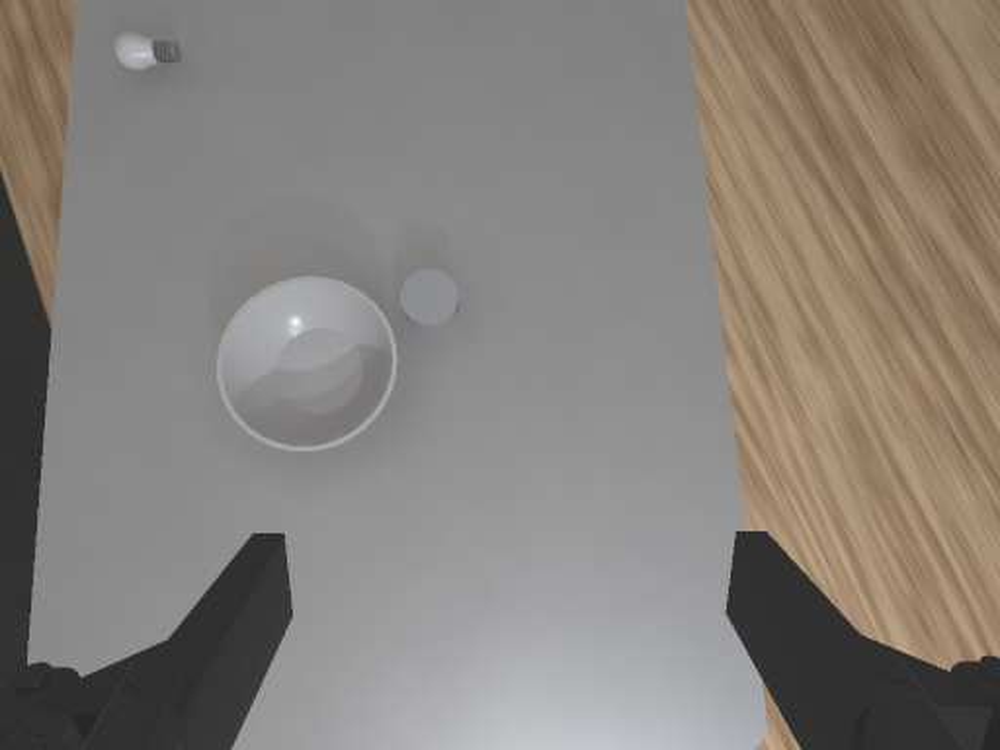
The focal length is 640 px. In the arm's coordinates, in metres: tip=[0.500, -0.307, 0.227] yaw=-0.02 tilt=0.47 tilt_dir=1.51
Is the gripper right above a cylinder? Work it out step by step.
Cylinder: at (430, 299)
Where the gripper would land: (486, 515)
Offset right in the image ≈ -0.037 m
Offset up in the image ≈ 0.136 m
Image right, in the arm's axes = (cos(yaw), sin(yaw)) = (cos(-0.02), sin(-0.02)) = (1.000, -0.020)
Image up, in the arm's axes = (-sin(yaw), cos(yaw)) = (0.020, 1.000)
Move = offset right × image right + offset up × image up = -0.037 × (1.000, -0.020) + 0.136 × (0.020, 1.000) = (-0.034, 0.137) m
Goal = tip + move = (0.500, -0.307) + (-0.034, 0.137) = (0.466, -0.170) m
Distance to move = √((-0.034)² + 0.137²) = 0.141 m
Lined up (within 0.02 m)? 0.141 ≥ 0.02, so no
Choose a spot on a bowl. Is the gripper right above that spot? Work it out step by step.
Bowl: at (307, 364)
Where the gripper would land: (486, 515)
Offset right in the image ≈ -0.117 m
Offset up in the image ≈ 0.097 m
Image right, in the arm's axes = (cos(yaw), sin(yaw)) = (cos(-0.02), sin(-0.02)) = (1.000, -0.020)
Image up, in the arm's axes = (-sin(yaw), cos(yaw)) = (0.020, 1.000)
Move = offset right × image right + offset up × image up = -0.117 × (1.000, -0.020) + 0.097 × (0.020, 1.000) = (-0.115, 0.099) m
Goal = tip + move = (0.500, -0.307) + (-0.115, 0.099) = (0.385, -0.208) m
Distance to move = √((-0.115)² + 0.099²) = 0.152 m
Lined up (within 0.02 m)? 0.152 ≥ 0.02, so no
